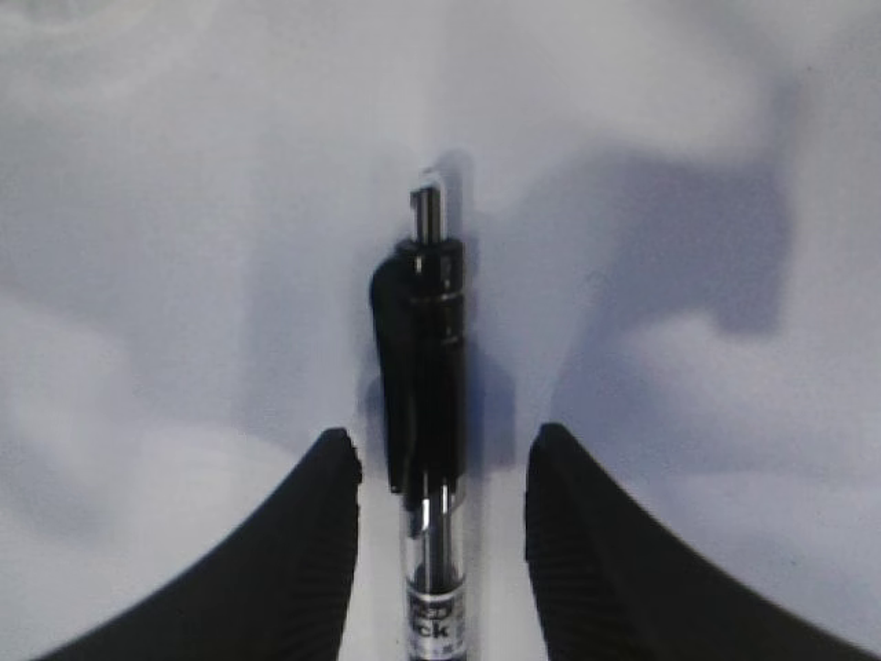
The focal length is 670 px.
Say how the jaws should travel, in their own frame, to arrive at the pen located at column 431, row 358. Go 0.1 centimeters left, 1.9 centimeters up and 0.2 centimeters back.
